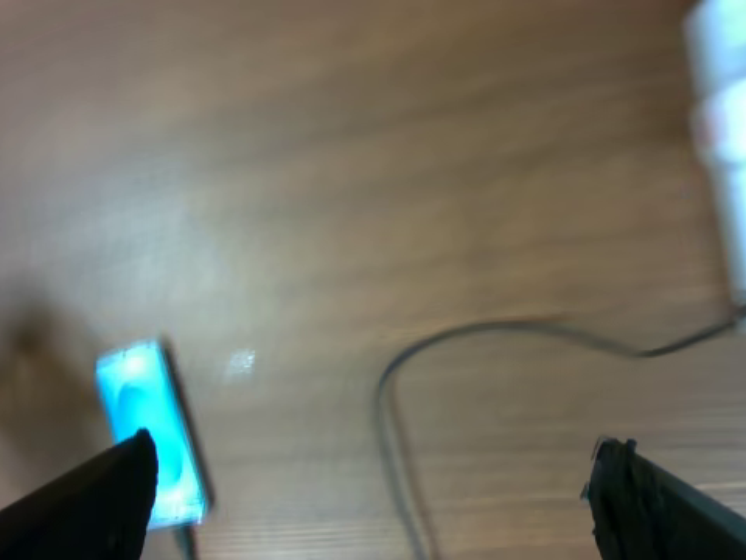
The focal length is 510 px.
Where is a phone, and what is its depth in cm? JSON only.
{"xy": [139, 389], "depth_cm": 41.7}
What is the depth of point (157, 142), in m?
0.407
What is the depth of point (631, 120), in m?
0.325
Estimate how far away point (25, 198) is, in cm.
44.1
